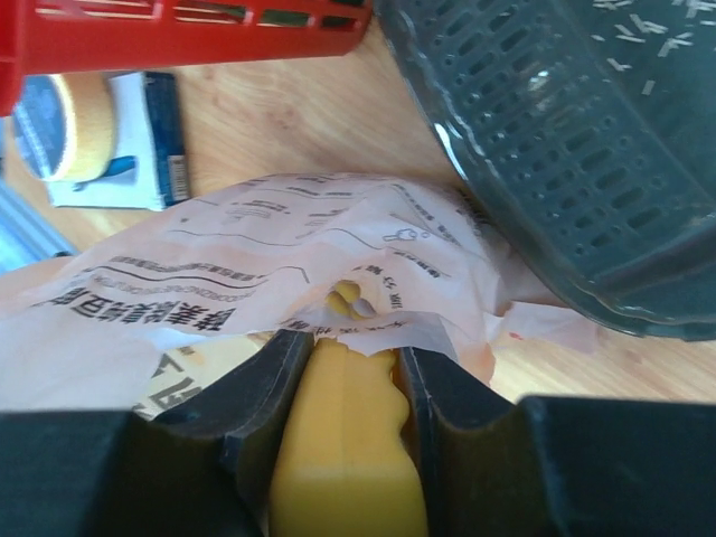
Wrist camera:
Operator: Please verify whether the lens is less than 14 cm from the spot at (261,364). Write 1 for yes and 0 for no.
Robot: 1
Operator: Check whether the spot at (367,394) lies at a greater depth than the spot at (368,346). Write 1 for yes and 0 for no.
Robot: 0
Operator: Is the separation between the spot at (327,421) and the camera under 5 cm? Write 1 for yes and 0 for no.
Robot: 0
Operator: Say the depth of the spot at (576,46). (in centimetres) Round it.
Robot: 19 cm
